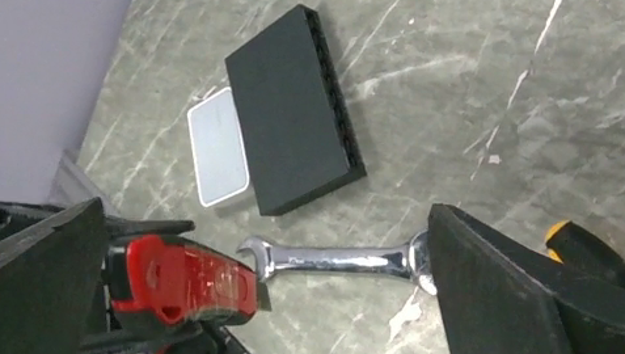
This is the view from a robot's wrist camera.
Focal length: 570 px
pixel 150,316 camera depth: 211 mm.
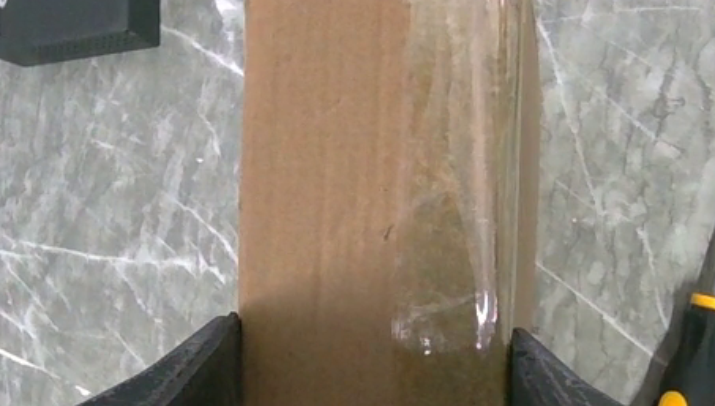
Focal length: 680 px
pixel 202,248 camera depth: 373 mm.
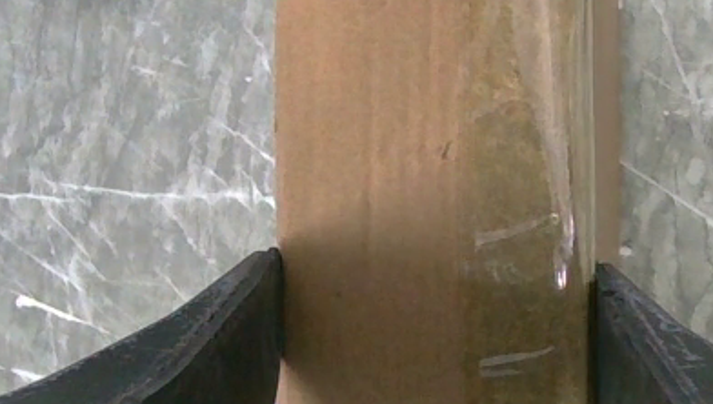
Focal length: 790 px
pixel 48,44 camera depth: 461 mm.
